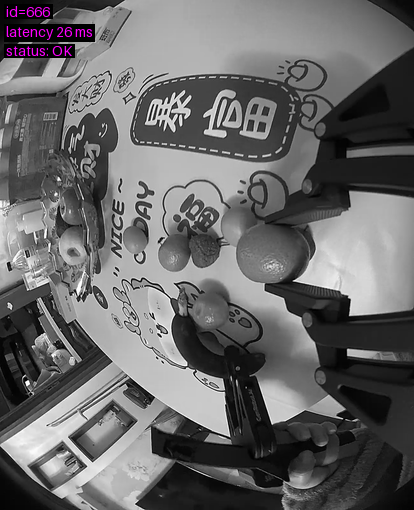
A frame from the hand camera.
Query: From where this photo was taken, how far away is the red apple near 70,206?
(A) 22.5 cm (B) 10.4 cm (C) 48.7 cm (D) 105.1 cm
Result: (A)
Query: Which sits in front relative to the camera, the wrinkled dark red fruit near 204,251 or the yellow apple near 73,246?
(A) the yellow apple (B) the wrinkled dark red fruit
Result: (B)
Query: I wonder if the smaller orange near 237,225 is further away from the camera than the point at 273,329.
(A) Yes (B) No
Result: (B)
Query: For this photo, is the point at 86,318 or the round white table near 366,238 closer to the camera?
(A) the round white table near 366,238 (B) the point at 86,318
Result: (A)
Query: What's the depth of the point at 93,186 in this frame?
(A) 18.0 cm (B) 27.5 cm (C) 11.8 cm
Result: (B)
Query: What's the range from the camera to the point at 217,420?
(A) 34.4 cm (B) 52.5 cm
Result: (A)
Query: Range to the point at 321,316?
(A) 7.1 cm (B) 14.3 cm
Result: (A)
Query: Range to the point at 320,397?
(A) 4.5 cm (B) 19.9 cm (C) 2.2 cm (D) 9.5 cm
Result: (B)
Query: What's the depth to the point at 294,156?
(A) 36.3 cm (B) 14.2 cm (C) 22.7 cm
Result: (B)
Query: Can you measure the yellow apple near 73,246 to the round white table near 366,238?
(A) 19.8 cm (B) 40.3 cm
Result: (B)
